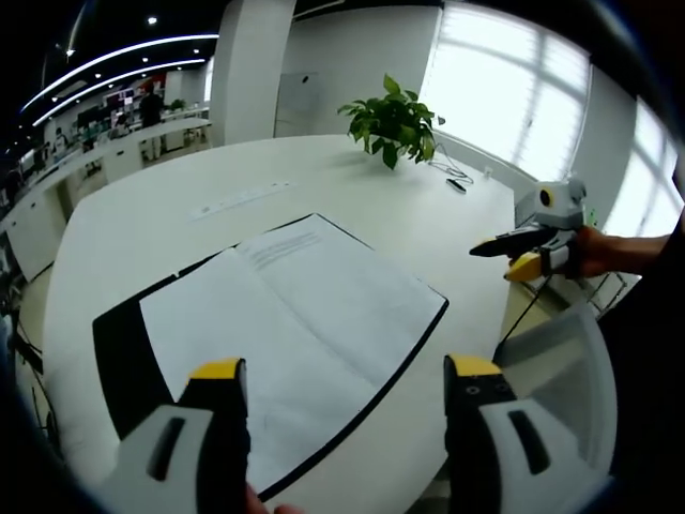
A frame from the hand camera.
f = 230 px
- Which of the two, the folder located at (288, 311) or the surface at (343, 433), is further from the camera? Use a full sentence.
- Of the folder located at (288, 311) and the surface at (343, 433), the one with the larger depth is the folder located at (288, 311).
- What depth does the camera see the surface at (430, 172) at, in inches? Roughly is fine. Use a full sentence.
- From the viewpoint of this photo, the surface at (430, 172) is 39 in away.
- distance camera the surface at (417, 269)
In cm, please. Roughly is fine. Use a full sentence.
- Seen from the camera, the surface at (417, 269) lies at a depth of 39 cm.
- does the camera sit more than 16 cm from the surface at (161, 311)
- yes
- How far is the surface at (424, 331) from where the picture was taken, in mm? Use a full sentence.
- The surface at (424, 331) is at a depth of 274 mm.
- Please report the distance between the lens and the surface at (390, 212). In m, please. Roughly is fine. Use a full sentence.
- The distance between the lens and the surface at (390, 212) is 0.55 m.
